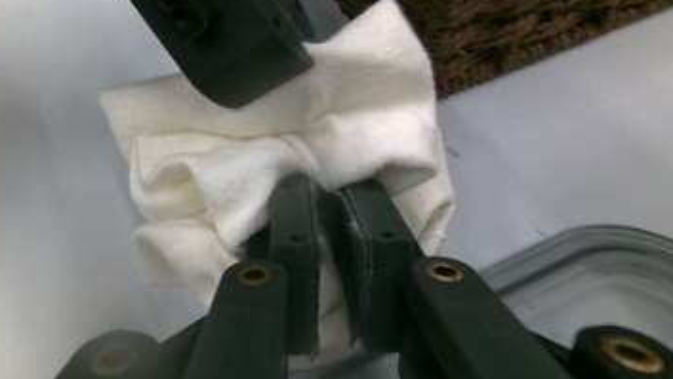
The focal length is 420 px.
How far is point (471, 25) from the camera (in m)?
0.127
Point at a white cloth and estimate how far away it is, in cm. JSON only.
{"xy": [342, 126], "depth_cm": 8.9}
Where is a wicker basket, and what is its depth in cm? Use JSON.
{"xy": [500, 10], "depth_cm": 12.6}
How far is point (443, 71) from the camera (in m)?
0.137
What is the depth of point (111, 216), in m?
0.136
